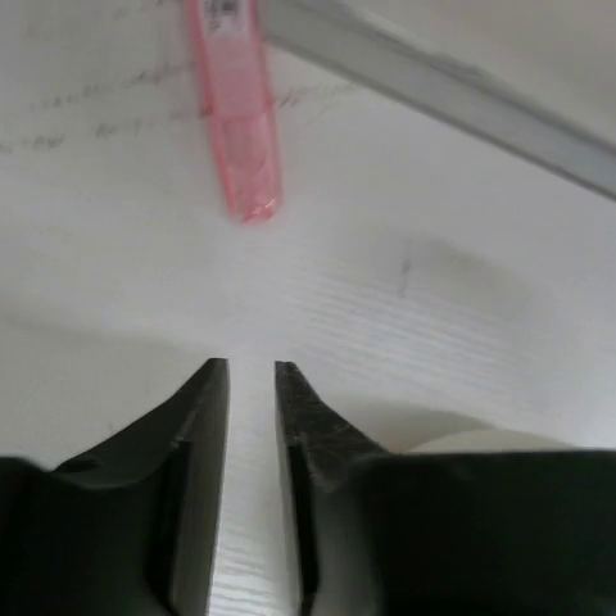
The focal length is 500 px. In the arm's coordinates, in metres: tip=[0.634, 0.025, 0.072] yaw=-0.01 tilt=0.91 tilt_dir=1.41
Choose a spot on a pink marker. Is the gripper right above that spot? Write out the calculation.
Pink marker: at (230, 51)
Going straight down, the gripper lands at: (230, 357)
Offset right in the picture ≈ -0.001 m
Offset up in the picture ≈ 0.118 m
Picture right, in the arm's axes = (cos(yaw), sin(yaw)) = (cos(-0.01), sin(-0.01)) = (1.000, -0.010)
Picture up, in the arm's axes = (-sin(yaw), cos(yaw)) = (0.010, 1.000)
Move = offset right * picture right + offset up * picture up = -0.001 * (1.000, -0.010) + 0.118 * (0.010, 1.000) = (0.000, 0.118) m
Goal = tip + move = (0.634, 0.025) + (0.000, 0.118) = (0.634, 0.143) m
Length of the move = sqrt(0.000^2 + 0.118^2) = 0.118 m
Lined up (within 0.02 m)? 0.118 >= 0.02, so no
